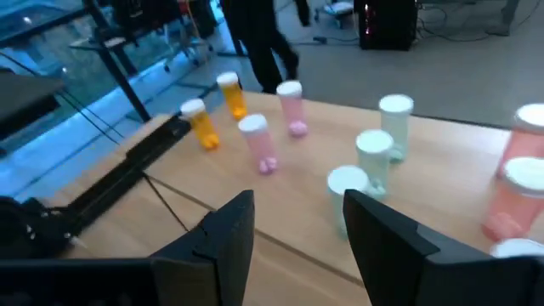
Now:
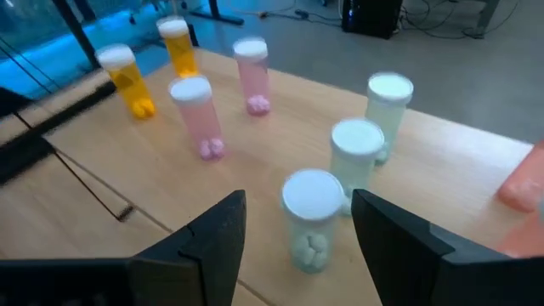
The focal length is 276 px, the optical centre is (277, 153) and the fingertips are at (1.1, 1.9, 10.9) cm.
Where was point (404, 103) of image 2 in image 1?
[408, 114]
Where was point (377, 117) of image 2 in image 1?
[389, 127]
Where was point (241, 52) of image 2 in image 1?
[283, 92]
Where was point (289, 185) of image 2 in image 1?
[332, 177]
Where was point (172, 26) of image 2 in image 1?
[227, 79]
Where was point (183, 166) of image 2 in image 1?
[248, 180]
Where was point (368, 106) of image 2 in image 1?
[382, 120]
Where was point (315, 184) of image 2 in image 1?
[350, 174]
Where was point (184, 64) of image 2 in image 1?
[235, 104]
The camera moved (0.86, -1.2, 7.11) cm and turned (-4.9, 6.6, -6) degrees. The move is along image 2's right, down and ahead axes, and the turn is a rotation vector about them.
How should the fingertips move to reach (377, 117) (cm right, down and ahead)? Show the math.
Match in image 1: (389, 127)
Lens distortion: small
Corrected for the turn = (389, 127) rotated by (4.9, -6.6, 6) degrees = (358, 114)
Shift in x = 358 − 377 = -19 px
Pixels from centre = 358 − 277 = 81 px
Depth = (focal length × move right − pixels from centre × move ahead) / shift = (276 × 0.86 − 81 × 7.11) / (-19) = (237.36 − 575.91) / (-19) = -338.55 / (-19) = 17.8 cm
Right of the camera = (x − centre x) × depth / focal length = (377 − 277) × 17.8 / 276 = 6.4 cm
Down from the camera = (y − centre y) × depth / focal length = (117 − 153) × 17.8 / 276 = -2.3 cm
Offset = (right, down, depth) − fingertips = (6.4, -2.3, 17.8) − (1.1, 1.9, 10.9) = (5.3, -4.2, 6.9) cm
Is that point where the fingertips would close? no
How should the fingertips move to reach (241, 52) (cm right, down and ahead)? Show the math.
Match in image 1: (283, 92)
Lens distortion: small
Corrected for the turn = (283, 92) rotated by (4.9, -6.6, 6) degrees = (259, 66)
Shift in x = 259 − 241 = 18 px
Pixels from centre = 259 − 277 = -18 px
Depth = (focal length × move right − pixels from centre × move ahead) / shift = (276 × 0.86 − (-18) × 7.11) / 18 = (237.36 − (-127.98)) / 18 = 365.34 / 18 = 20.3 cm
Right of the camera = (x − centre x) × depth / focal length = (241 − 277) × 20.3 / 276 = -2.6 cm
Down from the camera = (y − centre y) × depth / focal length = (52 − 153) × 20.3 / 276 = -7.4 cm
Offset = (right, down, depth) − fingertips = (-2.6, -7.4, 20.3) − (1.1, 1.9, 10.9) = (-3.7, -9.3, 9.4) cm
Is that point where the fingertips would close? no
